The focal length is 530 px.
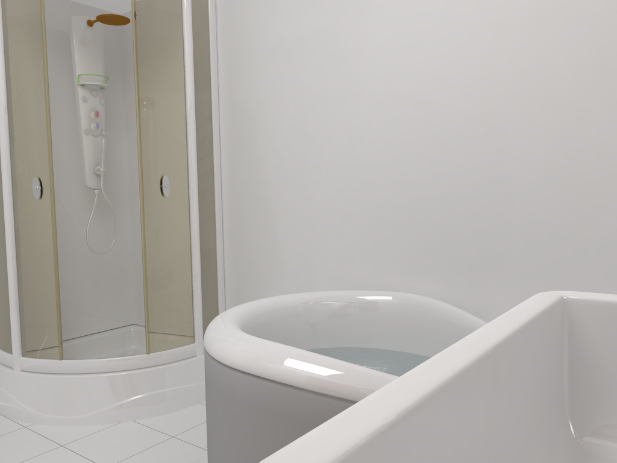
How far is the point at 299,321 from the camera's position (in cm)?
216

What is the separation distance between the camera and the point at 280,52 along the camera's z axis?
8.66 ft

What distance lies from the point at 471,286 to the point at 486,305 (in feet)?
0.31

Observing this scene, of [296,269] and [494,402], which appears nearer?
[494,402]

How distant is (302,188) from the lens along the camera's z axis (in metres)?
2.61

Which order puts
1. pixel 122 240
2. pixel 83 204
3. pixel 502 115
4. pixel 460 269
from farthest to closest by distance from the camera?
pixel 122 240, pixel 83 204, pixel 460 269, pixel 502 115

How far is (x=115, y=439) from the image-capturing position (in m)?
2.37

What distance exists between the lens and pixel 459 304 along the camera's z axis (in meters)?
2.17

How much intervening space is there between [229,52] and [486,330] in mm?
2610

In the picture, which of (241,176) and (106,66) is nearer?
(241,176)

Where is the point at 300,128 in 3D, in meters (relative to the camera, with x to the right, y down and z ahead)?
(-0.04, -0.50, 2.60)

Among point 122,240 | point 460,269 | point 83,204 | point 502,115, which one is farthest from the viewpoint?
point 122,240

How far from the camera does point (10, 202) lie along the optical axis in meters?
2.55

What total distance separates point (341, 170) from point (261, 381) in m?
1.27

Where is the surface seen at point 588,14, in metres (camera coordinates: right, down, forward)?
(0.96, -0.74, 1.82)

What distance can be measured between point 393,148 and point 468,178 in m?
0.36

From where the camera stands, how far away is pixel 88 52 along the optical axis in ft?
9.86

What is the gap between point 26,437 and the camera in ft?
7.89

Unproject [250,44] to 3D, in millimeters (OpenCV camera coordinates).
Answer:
(-300, -962, 2756)

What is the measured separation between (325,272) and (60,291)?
1628mm

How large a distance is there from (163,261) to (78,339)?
0.98m

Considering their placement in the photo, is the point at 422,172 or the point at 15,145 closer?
the point at 422,172

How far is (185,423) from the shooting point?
2.52m
